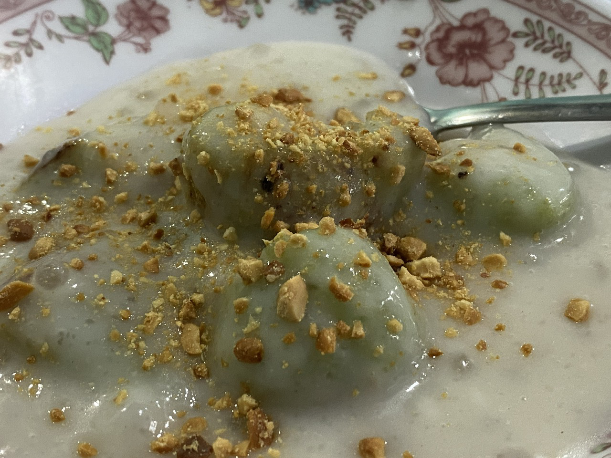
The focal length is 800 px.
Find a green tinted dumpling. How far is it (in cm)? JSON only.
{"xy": [296, 167], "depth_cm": 14.3}
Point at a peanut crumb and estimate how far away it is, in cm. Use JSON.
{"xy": [292, 299], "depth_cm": 12.8}
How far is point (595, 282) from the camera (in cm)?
14.6
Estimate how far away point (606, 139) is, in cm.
17.3
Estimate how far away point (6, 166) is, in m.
0.168
